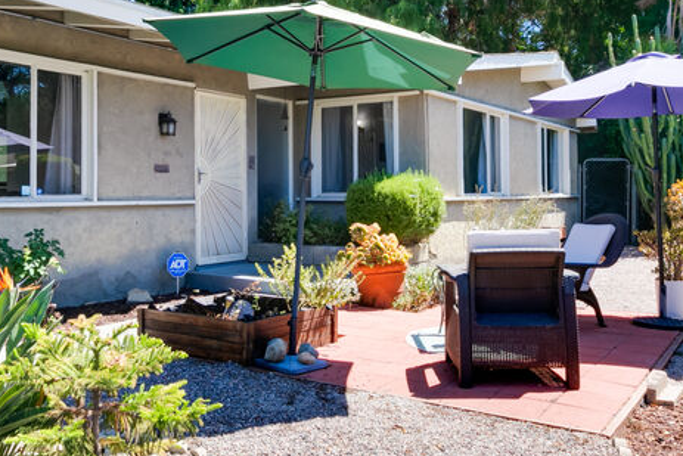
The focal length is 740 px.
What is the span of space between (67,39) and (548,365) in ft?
18.7

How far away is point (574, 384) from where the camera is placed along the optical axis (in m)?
4.68

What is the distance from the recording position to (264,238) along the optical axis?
10.5 m

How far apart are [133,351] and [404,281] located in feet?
19.4

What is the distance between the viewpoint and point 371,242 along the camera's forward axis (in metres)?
7.92

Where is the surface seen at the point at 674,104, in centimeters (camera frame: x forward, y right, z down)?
(711, 324, -122)

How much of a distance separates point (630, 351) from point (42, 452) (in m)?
4.46

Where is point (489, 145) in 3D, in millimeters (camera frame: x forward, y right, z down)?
(12350, 2479, -1415)

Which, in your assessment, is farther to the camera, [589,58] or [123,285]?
[589,58]

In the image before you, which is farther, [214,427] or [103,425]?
[214,427]

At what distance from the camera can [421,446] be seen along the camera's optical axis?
3822 mm

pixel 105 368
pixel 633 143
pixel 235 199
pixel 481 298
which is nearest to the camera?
pixel 105 368

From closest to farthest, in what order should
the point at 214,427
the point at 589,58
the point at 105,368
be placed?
the point at 105,368 → the point at 214,427 → the point at 589,58

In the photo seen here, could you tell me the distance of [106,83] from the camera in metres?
7.93

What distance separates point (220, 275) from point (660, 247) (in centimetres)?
464

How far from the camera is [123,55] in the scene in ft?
26.6

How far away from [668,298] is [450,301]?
2.57 metres

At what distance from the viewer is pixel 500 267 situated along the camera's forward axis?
15.9 ft

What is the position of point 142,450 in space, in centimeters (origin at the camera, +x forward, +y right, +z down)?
(247, -65, 71)

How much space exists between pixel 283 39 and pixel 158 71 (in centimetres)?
359

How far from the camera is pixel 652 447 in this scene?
12.7ft

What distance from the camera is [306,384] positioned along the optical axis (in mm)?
5013

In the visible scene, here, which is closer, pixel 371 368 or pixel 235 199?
pixel 371 368
